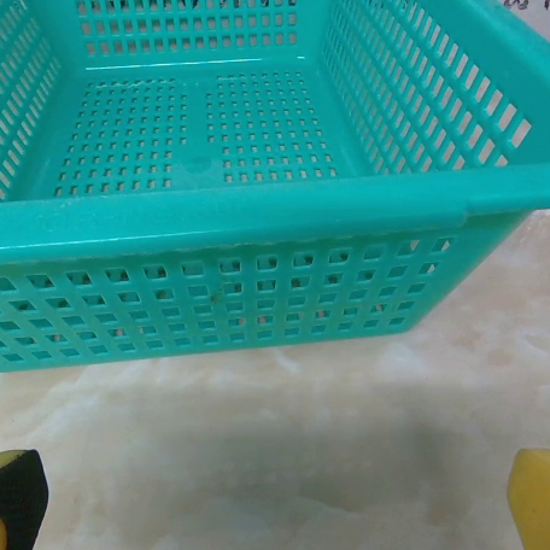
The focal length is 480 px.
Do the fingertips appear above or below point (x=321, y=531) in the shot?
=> above
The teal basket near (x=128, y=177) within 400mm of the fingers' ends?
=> yes
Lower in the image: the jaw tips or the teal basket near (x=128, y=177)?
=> the jaw tips
